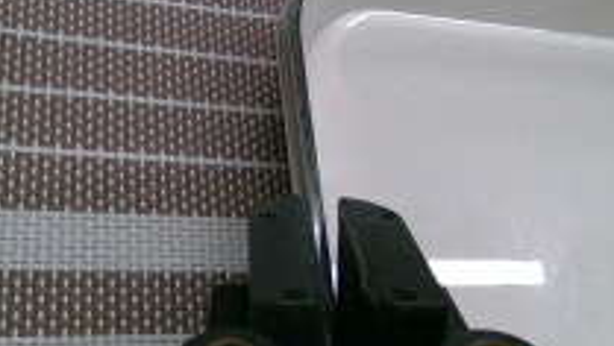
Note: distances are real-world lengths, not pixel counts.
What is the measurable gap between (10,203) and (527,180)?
10.9 cm

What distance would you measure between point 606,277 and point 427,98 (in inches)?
2.19

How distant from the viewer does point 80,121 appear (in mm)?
123

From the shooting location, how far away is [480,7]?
16.7cm

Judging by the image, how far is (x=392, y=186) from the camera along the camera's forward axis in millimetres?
130

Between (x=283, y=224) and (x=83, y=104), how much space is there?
0.056m

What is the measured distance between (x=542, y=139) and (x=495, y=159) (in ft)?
0.061

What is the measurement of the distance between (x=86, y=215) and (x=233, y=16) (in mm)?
60

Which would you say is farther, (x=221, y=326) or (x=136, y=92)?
(x=136, y=92)

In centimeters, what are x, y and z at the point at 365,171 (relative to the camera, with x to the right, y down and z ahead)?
(1.1, 0.0, 12.9)

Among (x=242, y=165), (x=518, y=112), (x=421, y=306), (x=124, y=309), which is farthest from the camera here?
(x=518, y=112)

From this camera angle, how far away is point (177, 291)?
116mm

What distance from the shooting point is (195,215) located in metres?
0.124

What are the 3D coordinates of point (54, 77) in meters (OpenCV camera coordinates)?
(-0.050, -0.019, 0.124)

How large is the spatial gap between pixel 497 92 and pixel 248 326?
105 mm

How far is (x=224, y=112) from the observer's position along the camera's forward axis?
13.6 centimetres

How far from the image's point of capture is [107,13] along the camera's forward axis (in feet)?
0.444

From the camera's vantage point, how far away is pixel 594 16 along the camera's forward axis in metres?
0.177

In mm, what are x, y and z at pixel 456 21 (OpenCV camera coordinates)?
(38, -38, 168)

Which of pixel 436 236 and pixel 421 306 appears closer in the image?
pixel 421 306

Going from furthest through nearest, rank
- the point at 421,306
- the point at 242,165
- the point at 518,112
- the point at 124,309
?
1. the point at 518,112
2. the point at 242,165
3. the point at 124,309
4. the point at 421,306

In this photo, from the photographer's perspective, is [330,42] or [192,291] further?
[330,42]

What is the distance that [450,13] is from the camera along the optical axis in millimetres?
166
